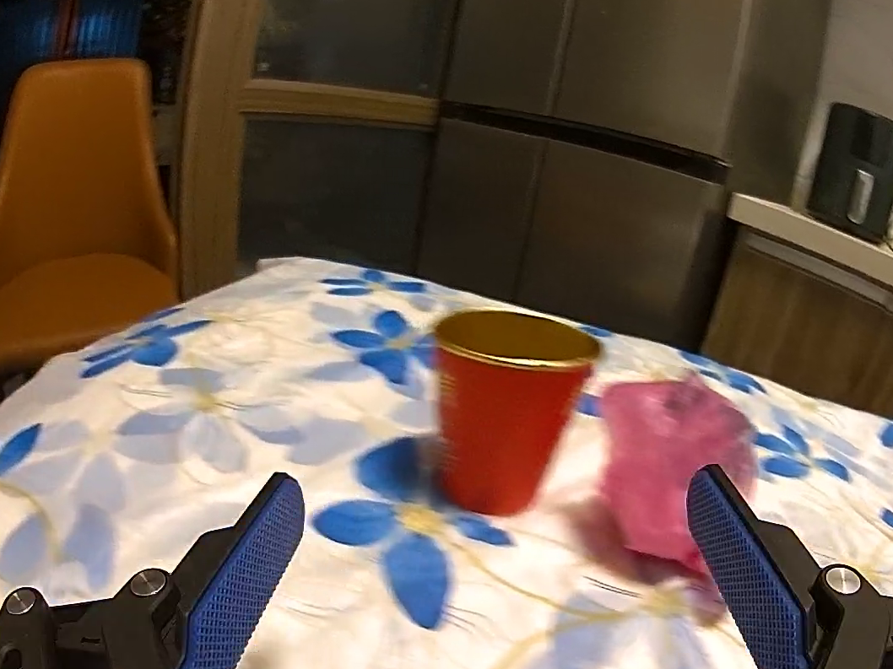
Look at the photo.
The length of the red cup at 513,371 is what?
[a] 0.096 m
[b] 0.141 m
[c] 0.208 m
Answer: [a] 0.096 m
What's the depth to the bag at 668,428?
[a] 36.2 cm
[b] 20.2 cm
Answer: [b] 20.2 cm
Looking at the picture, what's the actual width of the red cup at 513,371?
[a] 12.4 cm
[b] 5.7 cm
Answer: [b] 5.7 cm
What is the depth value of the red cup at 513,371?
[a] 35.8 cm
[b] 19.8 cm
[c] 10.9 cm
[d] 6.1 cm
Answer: [b] 19.8 cm
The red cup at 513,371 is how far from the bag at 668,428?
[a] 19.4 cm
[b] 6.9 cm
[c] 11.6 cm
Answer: [b] 6.9 cm
